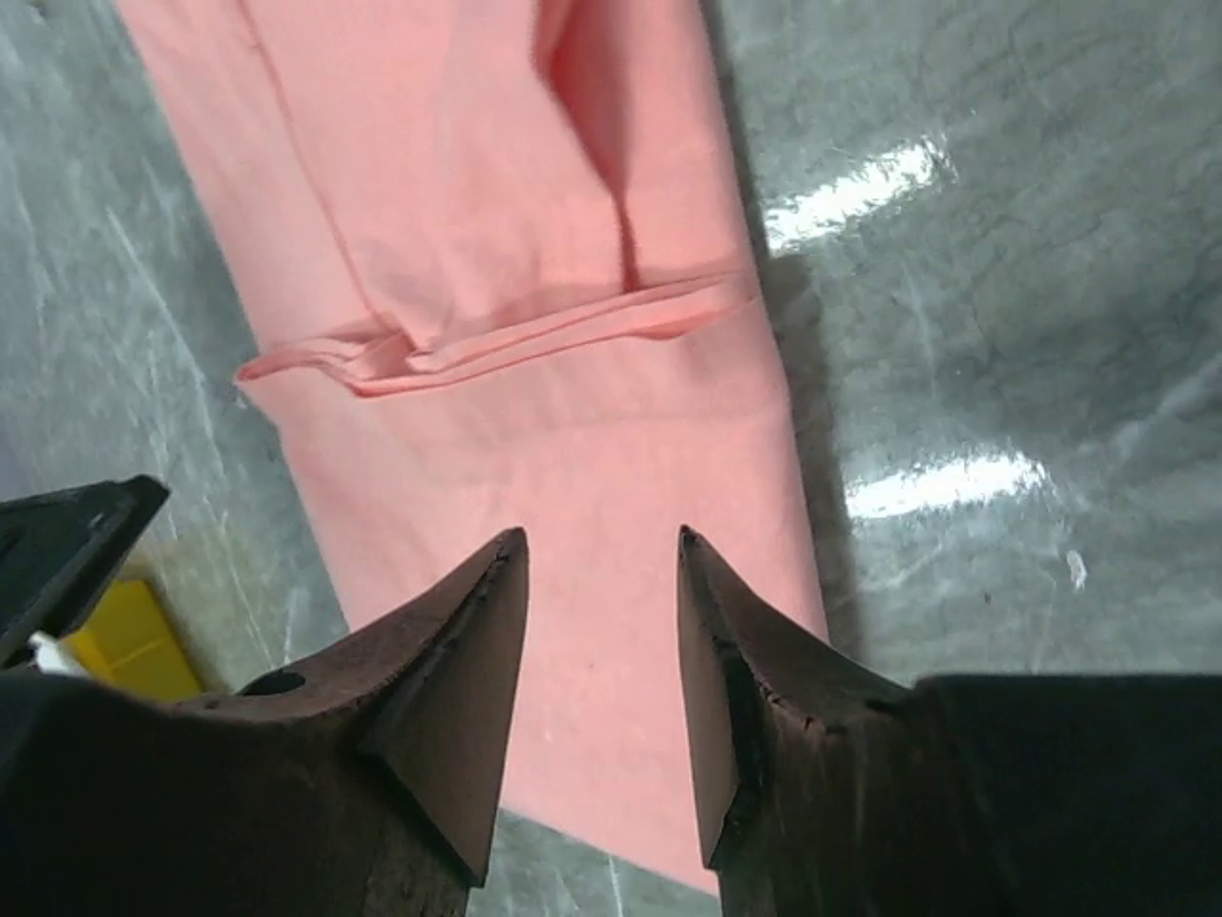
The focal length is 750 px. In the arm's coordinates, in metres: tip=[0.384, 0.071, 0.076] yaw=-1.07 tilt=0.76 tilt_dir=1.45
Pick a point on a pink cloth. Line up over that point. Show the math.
Pink cloth: at (468, 199)
Spot straight below the gripper: (743, 449)
Gap right in the image ≈ -0.096 m
Gap up in the image ≈ 0.052 m
Image right, in the arm's axes = (cos(yaw), sin(yaw)) = (cos(-1.07), sin(-1.07)) = (0.480, -0.877)
Image up, in the arm's axes = (-sin(yaw), cos(yaw)) = (0.877, 0.480)
Move = gap right · image right + gap up · image up = -0.096 · (0.480, -0.877) + 0.052 · (0.877, 0.480) = (0.000, 0.109) m
Goal = tip + move = (0.384, 0.071) + (0.000, 0.109) = (0.384, 0.180) m
Distance to move = √(0.000² + 0.109²) = 0.109 m
Lined up to begin with (within 0.02 m)? 0.109 ≥ 0.02, so no
